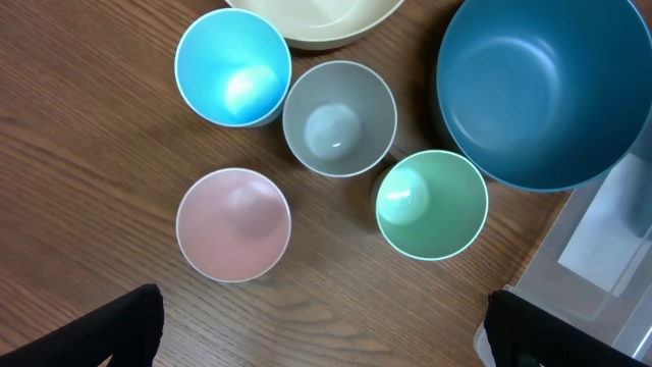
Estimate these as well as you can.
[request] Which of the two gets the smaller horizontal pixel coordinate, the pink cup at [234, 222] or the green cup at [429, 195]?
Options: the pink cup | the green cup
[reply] the pink cup
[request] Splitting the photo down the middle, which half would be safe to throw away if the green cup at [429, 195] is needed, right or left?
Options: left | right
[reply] left
